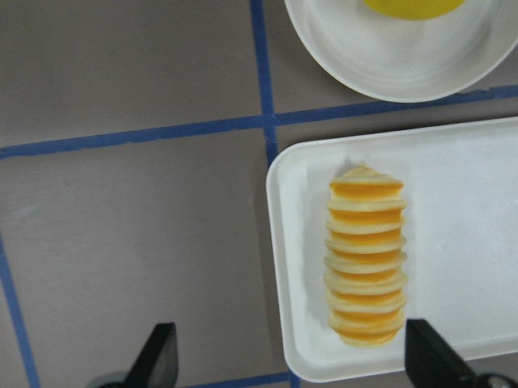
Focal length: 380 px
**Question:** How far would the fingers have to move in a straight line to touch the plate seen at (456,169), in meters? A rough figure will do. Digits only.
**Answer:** 0.24

